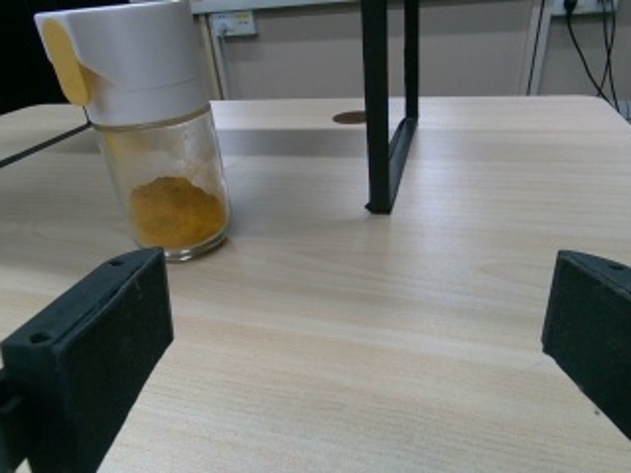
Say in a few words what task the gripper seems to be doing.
Possibly reaching for a jar

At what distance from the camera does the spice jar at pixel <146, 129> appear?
Close to 25.6 cm.

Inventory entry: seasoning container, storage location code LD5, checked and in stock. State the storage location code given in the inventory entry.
LD5

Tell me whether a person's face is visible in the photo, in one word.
No

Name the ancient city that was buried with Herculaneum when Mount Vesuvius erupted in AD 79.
The city was Pompeii.

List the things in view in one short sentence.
A clear jar of orange-yellow powder with a white lid, a black metal frame, dark gripper jaws, a light wood-look table, and wall sockets with cables are in view.

